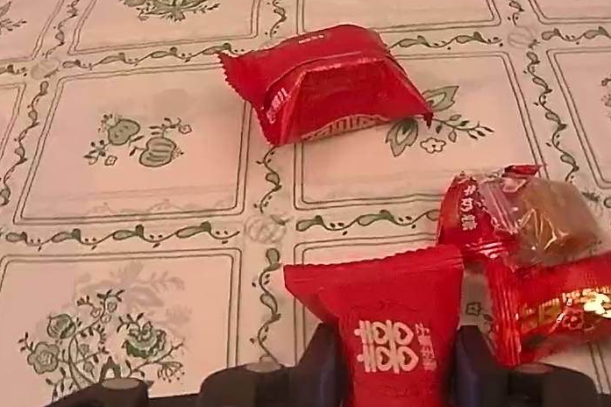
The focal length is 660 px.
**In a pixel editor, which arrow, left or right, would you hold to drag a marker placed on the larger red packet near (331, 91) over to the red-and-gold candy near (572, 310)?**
right

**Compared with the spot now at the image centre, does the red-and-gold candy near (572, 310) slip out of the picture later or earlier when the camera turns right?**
later

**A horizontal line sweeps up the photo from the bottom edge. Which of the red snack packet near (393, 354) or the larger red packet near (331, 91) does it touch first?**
the red snack packet

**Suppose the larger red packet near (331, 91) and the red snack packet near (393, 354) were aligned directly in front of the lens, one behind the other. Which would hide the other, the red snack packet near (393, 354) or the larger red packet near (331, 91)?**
the red snack packet

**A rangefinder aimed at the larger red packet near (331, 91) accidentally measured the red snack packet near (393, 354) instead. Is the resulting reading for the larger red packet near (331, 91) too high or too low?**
too low

